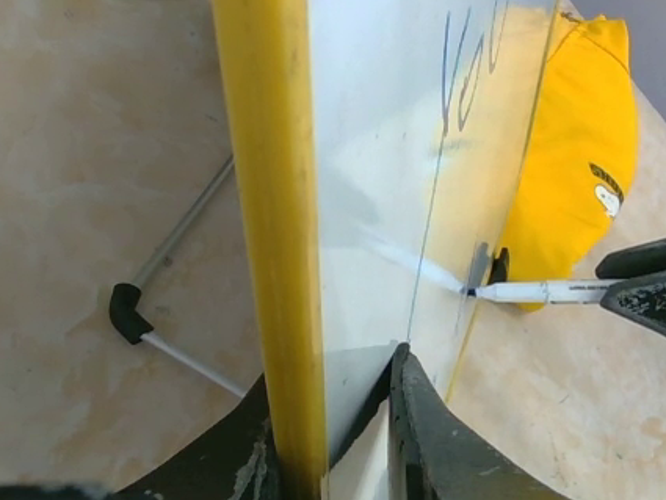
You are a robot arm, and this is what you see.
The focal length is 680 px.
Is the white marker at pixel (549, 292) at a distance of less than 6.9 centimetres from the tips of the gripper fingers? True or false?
False.
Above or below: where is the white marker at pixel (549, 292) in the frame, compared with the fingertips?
Above.
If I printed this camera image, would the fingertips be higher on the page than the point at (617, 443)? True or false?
True.
